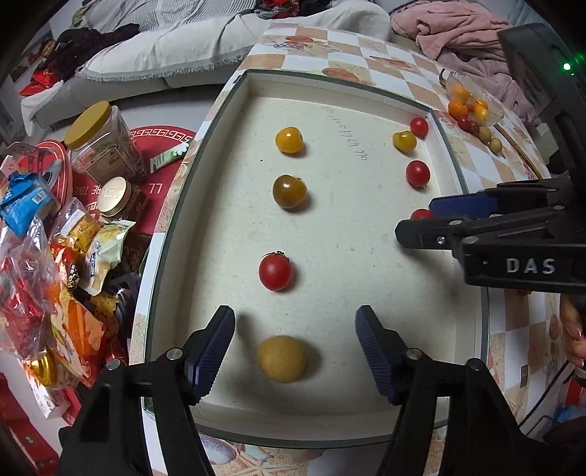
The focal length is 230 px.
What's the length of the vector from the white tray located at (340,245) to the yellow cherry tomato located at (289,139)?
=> Approx. 8.9 cm.
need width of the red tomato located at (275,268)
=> Approx. 2.0 cm.
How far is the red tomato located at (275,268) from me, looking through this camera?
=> Approx. 12.4 cm.
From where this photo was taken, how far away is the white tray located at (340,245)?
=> Approx. 15.1 cm.
